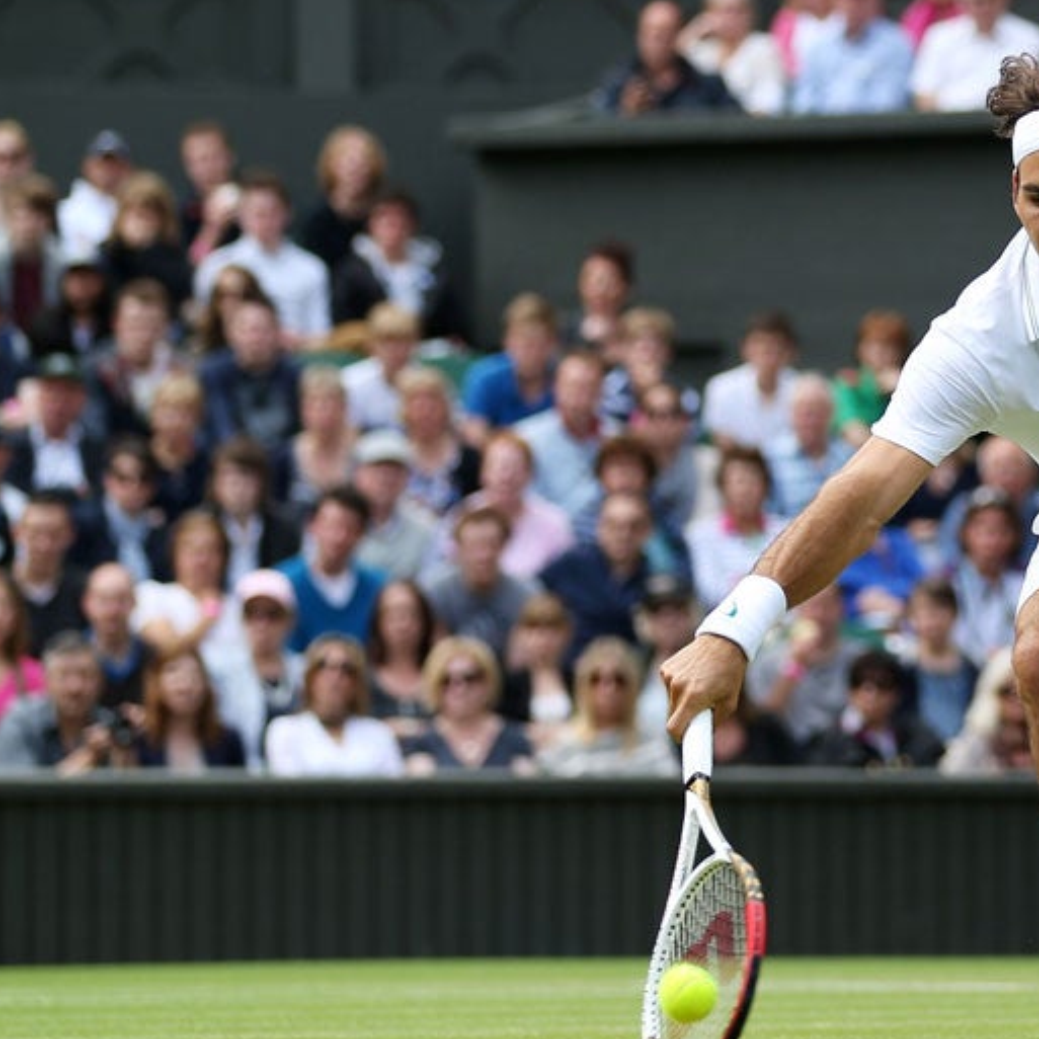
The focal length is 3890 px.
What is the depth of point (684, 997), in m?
6.46
